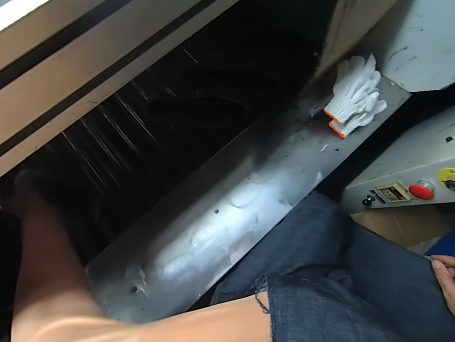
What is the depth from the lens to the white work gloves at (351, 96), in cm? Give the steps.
Edge pixels: (344, 60), (344, 138)
True span across the line of sight ≈ 19.4 cm
Apparent span = 138 − 60 = 78 px
Focal length ≈ 190 px
Depth = focal length × true span ÷ apparent span = 190 × 19.4 ÷ 78 = 47.3 cm
